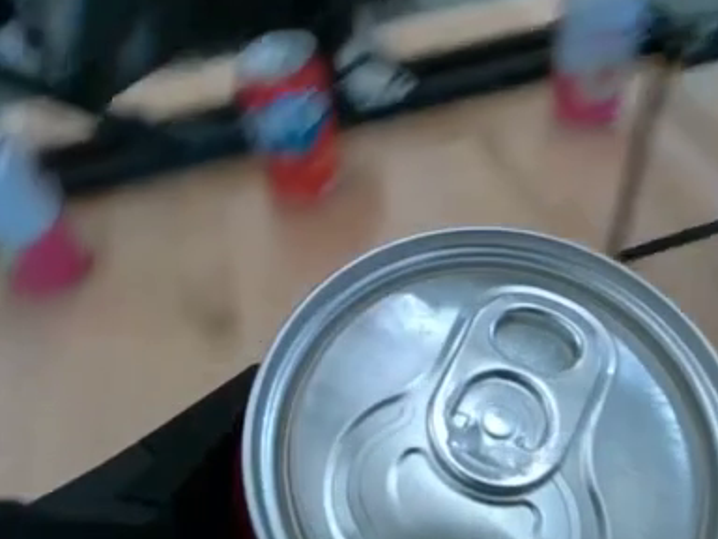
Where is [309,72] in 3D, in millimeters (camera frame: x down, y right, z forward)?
(-144, -35, 456)

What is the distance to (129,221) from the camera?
1.798ft

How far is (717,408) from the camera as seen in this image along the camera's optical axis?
62 millimetres

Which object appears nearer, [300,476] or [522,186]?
[300,476]

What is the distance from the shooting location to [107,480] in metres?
0.066

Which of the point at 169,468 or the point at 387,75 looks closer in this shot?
the point at 169,468

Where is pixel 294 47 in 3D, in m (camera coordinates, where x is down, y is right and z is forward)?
(-0.163, -0.047, 0.459)

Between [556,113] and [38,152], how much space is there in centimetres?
49.3

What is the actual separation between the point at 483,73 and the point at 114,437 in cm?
47.4

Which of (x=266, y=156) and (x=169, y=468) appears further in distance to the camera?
(x=266, y=156)

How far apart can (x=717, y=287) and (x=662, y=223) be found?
7.2cm

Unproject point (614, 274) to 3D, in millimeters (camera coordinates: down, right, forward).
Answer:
(1, 32, 74)

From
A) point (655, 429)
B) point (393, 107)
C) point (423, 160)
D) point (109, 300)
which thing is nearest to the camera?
point (655, 429)

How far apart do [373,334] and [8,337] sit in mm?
478

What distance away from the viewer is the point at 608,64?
0.502 m

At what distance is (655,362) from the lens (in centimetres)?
6.7

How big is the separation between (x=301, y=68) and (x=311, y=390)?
1.365 feet

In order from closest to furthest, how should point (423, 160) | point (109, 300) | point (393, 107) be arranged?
point (109, 300)
point (423, 160)
point (393, 107)

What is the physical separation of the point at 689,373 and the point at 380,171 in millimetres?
498

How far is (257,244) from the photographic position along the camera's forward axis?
505 millimetres

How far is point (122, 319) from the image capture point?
0.467 meters

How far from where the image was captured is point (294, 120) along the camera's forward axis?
1.519ft

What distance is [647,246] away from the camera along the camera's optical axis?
446 mm
